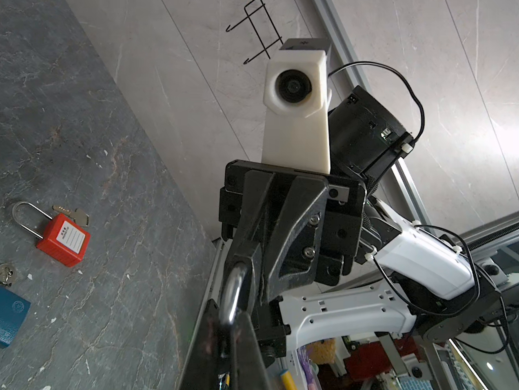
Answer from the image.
Input: Would a gripper starting at the right edge of the image have less or more risk of hitting the red padlock at (x=64, y=240) than one at the left edge?
[A] less [B] more
Output: A
Input: If I poke the red padlock at (x=64, y=240) on its right side, will it slide toward the centre of the photo?
[A] yes [B] no
Output: B
